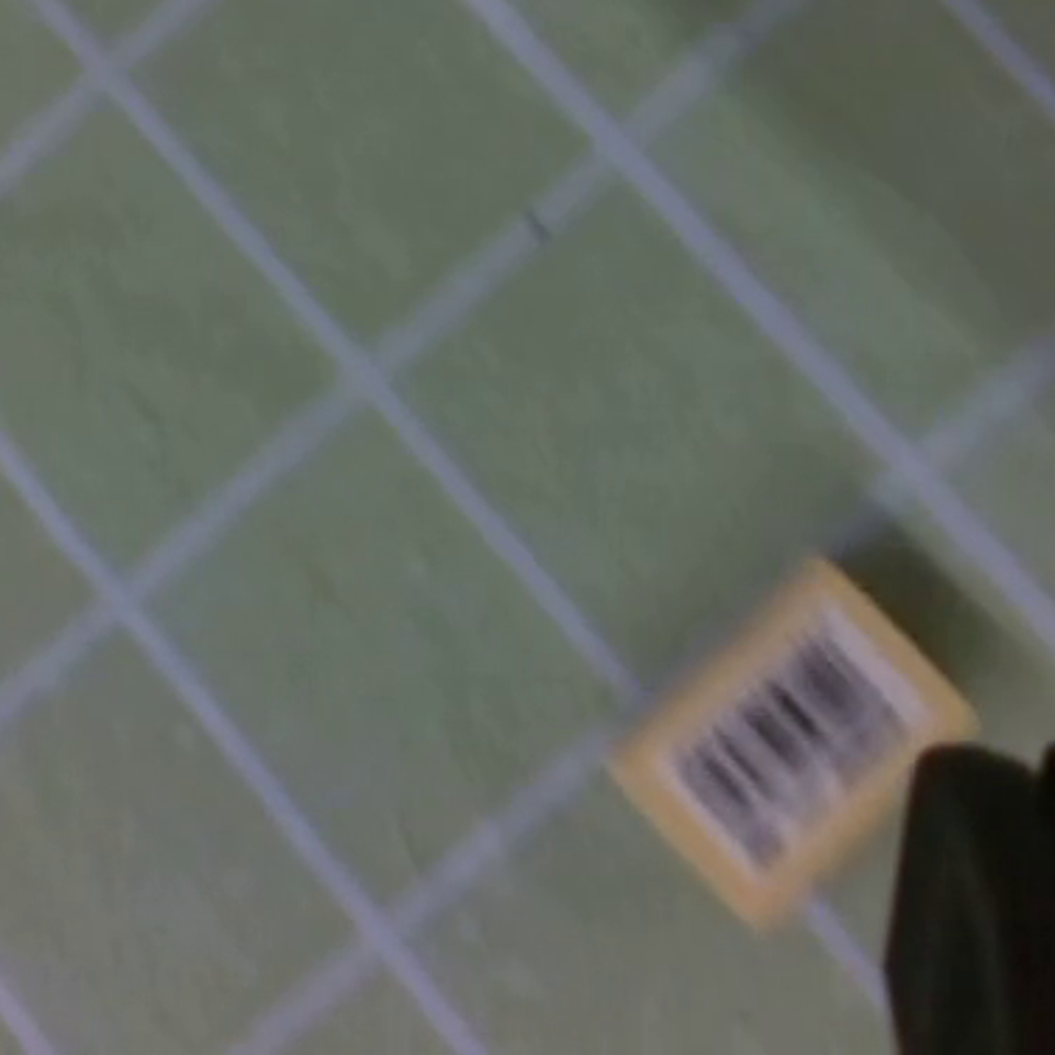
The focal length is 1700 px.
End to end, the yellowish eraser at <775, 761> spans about 0.037 m.
